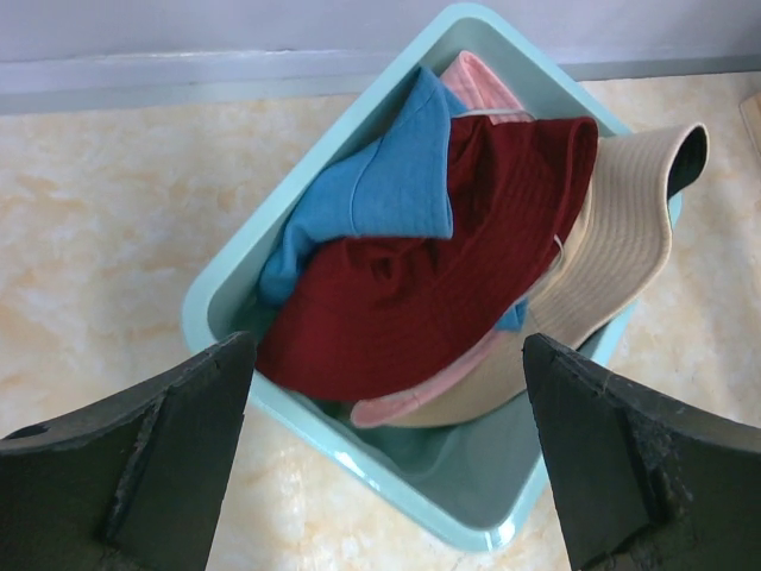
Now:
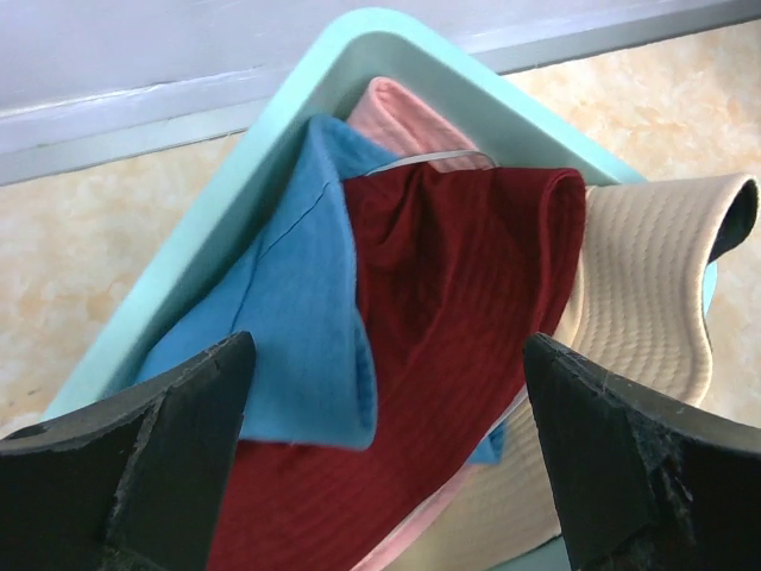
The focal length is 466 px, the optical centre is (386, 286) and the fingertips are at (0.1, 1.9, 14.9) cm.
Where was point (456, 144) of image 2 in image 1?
[509, 104]
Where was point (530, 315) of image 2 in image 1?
[554, 215]
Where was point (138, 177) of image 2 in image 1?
[263, 114]
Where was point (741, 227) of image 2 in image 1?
[696, 167]
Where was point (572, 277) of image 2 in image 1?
[584, 193]
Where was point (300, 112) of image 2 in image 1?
[417, 63]
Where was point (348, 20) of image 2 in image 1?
[457, 7]
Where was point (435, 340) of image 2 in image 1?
[483, 236]
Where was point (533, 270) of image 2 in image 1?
[559, 184]
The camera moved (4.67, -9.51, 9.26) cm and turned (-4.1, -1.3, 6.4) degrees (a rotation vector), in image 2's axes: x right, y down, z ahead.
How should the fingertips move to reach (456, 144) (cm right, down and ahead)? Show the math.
Match in image 1: (509, 104)
Lens distortion: small
Corrected for the turn = (509, 104) rotated by (4.1, 1.3, -6.4) degrees = (501, 49)
Parallax in y = 49 - 144 = -95 px
Pixels from centre = 49 - 286 = -237 px
Depth = (focal length × move down - pixels from centre × move ahead) / parallax = (466 × (-9.51) - (-237) × 9.26) / (-95) = (-4431.66 - (-2194.62)) / (-95) = -2237.04 / (-95) = 23.5 cm
Right of the camera = (x - centre x) × depth / focal length = (456 - 386) × 23.5 / 466 = 3.5 cm
Down from the camera = (y - centre y) × depth / focal length = (144 - 286) × 23.5 / 466 = -7.2 cm
From the fingertips = (right, down, depth) - fingertips = (3.5, -7.2, 23.5) - (0.1, 1.9, 14.9) = (3.4, -9.1, 8.6) cm
Would the fingertips close on that exact spot? no
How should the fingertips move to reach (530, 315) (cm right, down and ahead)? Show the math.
Match in image 1: (554, 215)
Lens distortion: small
Corrected for the turn = (554, 215) rotated by (4.1, 1.3, -6.4) degrees = (558, 160)
Parallax in y = 160 - 315 = -155 px
Pixels from centre = 160 - 286 = -126 px
Depth = (focal length × move down - pixels from centre × move ahead) / parallax = (466 × (-9.51) - (-126) × 9.26) / (-155) = (-4431.66 - (-1166.76)) / (-155) = -3264.9 / (-155) = 21.1 cm
Right of the camera = (x - centre x) × depth / focal length = (530 - 386) × 21.1 / 466 = 6.5 cm
Down from the camera = (y - centre y) × depth / focal length = (315 - 286) × 21.1 / 466 = 1.3 cm
From the fingertips = (right, down, depth) - fingertips = (6.5, 1.3, 21.1) - (0.1, 1.9, 14.9) = (6.4, -0.6, 6.2) cm
Would the fingertips close on that exact spot? no
